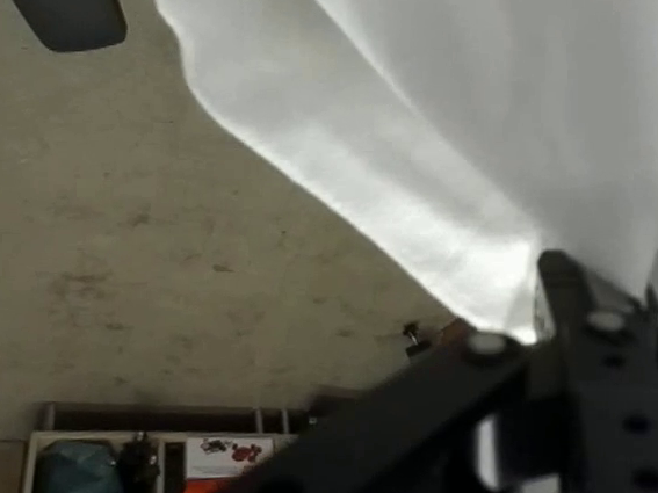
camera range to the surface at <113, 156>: 198.2 cm
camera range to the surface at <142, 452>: 276.2 cm
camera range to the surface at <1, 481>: 284.3 cm
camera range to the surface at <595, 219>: 14.8 cm
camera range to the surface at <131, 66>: 178.9 cm
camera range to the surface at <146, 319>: 251.5 cm
